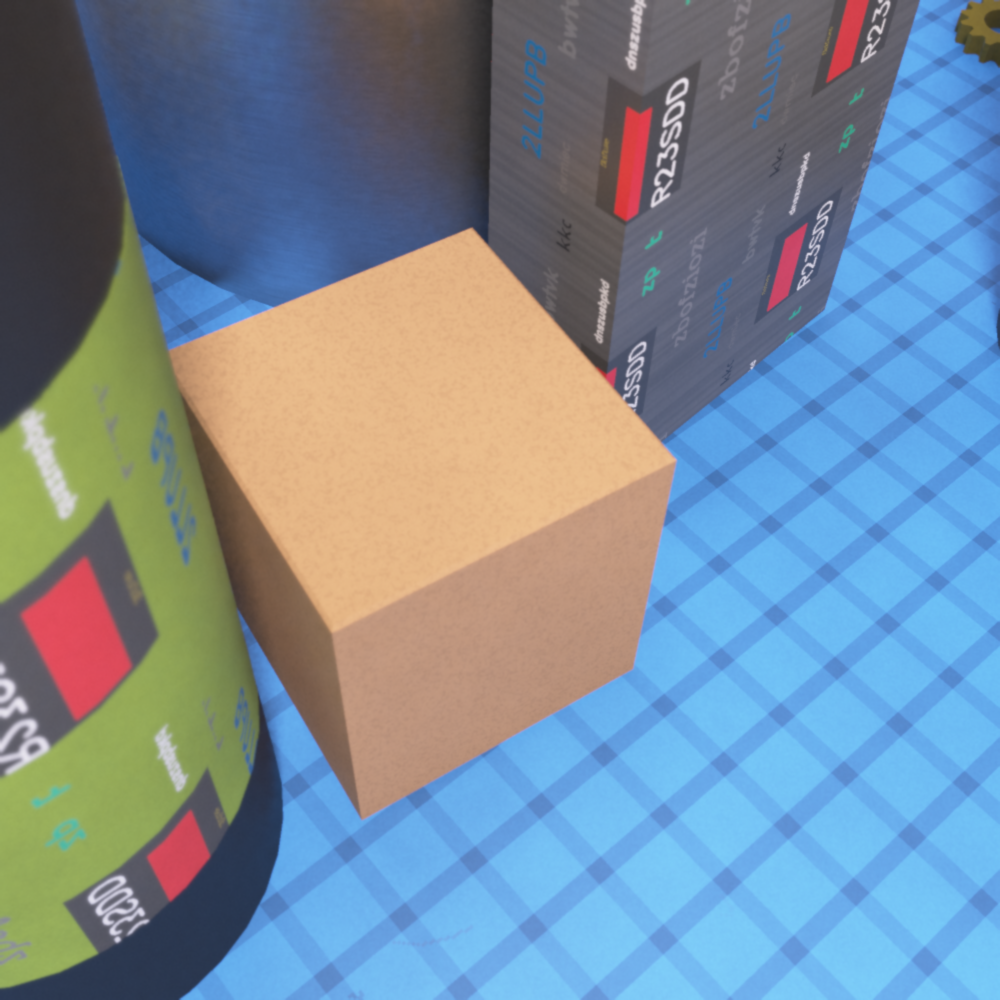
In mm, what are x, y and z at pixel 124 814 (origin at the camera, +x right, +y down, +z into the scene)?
(-54, 45, 187)

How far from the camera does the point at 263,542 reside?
0.744 ft

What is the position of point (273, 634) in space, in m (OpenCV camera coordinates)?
(-0.045, 0.027, 0.263)

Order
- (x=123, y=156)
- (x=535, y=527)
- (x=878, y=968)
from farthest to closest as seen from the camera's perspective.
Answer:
(x=123, y=156) > (x=878, y=968) > (x=535, y=527)

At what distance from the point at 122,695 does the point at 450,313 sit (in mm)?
106

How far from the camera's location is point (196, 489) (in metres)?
0.182

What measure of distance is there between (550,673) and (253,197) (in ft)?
0.463

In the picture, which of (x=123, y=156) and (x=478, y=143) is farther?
(x=123, y=156)

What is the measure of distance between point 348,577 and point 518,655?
5.1 cm

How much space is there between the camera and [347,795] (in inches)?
10.58

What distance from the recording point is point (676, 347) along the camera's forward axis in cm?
29.8

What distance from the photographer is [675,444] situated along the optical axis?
327 millimetres

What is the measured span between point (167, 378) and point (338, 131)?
0.494 ft

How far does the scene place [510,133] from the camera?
256 mm

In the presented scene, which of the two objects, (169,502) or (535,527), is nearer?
(169,502)

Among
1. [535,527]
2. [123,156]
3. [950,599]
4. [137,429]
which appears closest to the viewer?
[137,429]

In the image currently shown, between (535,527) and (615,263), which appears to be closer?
(535,527)

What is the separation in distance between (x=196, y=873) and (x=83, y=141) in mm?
134

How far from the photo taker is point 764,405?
33.6cm

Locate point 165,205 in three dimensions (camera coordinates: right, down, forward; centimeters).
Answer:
(-8.7, -7.7, 34.3)

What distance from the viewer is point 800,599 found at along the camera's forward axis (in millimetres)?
301

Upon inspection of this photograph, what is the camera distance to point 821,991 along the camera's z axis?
9.80 inches

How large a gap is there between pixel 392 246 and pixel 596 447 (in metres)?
0.120
